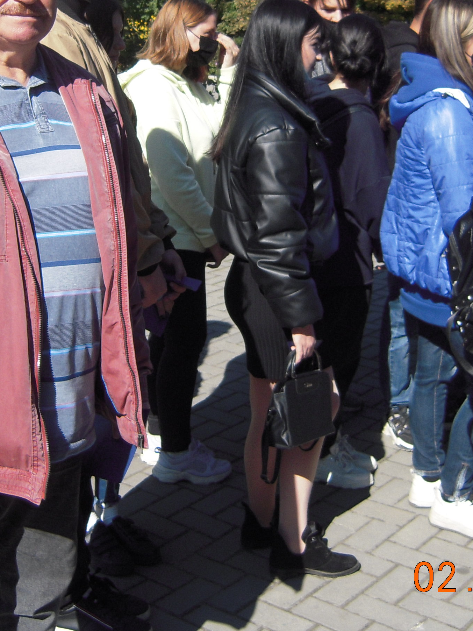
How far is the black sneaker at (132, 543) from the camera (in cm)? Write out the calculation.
Opposite edges: (118, 515), (153, 565)
Actual size across the line of sight: about 18.5 cm
Size in pixels = sqrt((153 - 118)^2 + (565 - 515)^2) = 61 px
Focal length: about 1030 px
Distance from the camera = focal length * actual size / size in pixels = 1030 * 18.5 / 61 = 312.4 cm
